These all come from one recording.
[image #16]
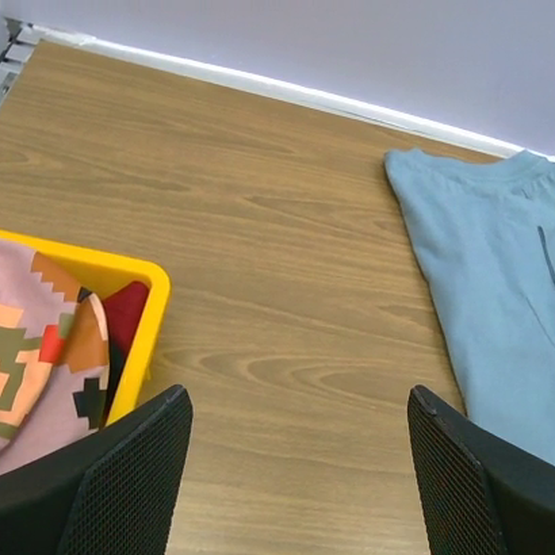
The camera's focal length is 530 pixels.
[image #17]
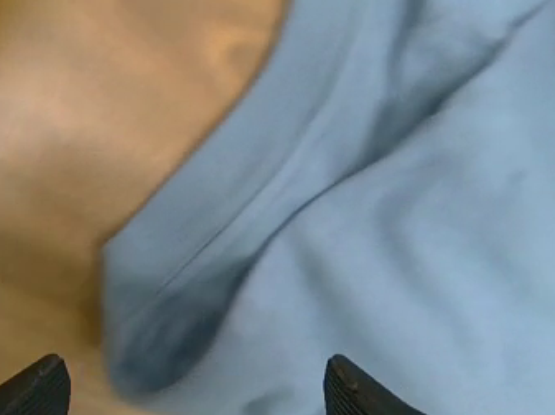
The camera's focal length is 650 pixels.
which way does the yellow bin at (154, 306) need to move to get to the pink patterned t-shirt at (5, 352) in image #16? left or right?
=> left
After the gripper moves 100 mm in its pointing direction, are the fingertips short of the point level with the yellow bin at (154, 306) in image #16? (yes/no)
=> yes
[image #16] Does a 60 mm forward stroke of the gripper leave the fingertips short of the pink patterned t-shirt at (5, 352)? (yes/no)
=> yes
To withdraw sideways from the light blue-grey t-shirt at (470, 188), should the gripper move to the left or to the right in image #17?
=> left
